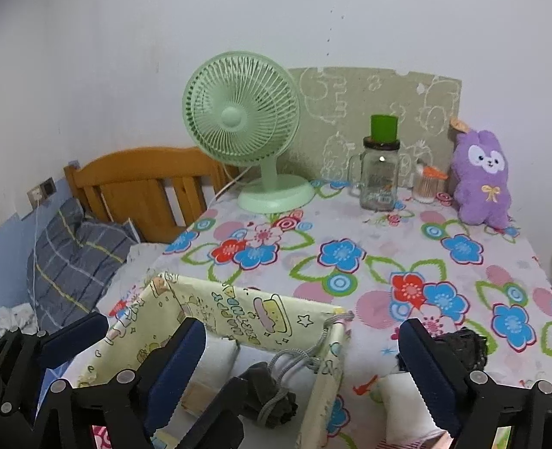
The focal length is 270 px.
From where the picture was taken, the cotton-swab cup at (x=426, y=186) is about 0.504 m away.
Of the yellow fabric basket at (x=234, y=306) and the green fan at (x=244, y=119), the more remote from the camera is the green fan.
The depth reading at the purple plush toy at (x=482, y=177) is 0.408 m.
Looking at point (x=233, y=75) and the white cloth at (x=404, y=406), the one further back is point (x=233, y=75).
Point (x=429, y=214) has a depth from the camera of 0.483 m.
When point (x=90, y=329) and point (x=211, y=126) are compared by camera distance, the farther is point (x=211, y=126).
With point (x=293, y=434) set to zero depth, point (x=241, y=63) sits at 0.189 m.
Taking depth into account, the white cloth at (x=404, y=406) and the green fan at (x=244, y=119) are 0.443 m apart.
